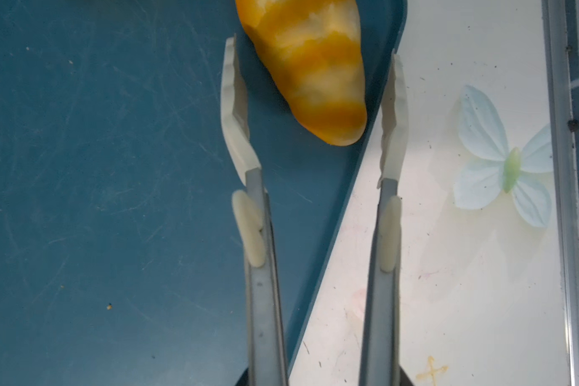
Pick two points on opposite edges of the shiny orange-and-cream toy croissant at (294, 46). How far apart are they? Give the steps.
Physical size ≈ 5.9 cm
Edge pixels: (259, 56), (360, 29)
Apparent size = √((360 - 259)² + (56 - 29)²) = 105 px
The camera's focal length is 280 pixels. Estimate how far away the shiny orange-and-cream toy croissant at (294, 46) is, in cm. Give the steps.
Distance from the camera = focal length × physical size / apparent size = 280 × 5.9 / 105 = 15.7 cm
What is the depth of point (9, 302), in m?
0.165
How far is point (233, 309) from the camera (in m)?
0.184
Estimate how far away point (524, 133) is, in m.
0.217
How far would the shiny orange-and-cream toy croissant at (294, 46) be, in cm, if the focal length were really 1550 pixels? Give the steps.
Distance from the camera = focal length × physical size / apparent size = 1550 × 5.9 / 105 = 87.1 cm
